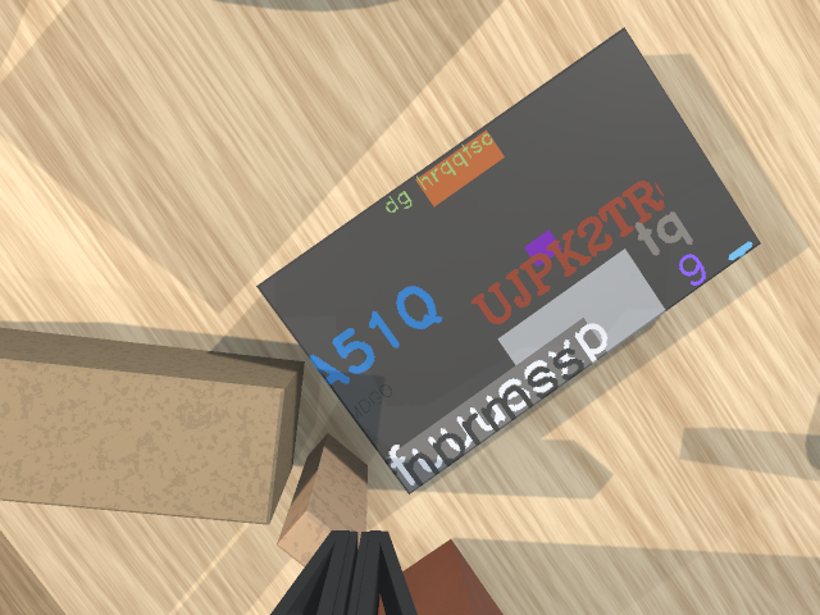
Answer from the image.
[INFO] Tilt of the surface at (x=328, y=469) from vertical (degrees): 0
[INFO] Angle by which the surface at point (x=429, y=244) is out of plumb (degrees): 90
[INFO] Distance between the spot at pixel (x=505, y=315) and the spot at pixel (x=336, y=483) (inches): 2.6
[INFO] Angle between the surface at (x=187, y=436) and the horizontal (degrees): 0
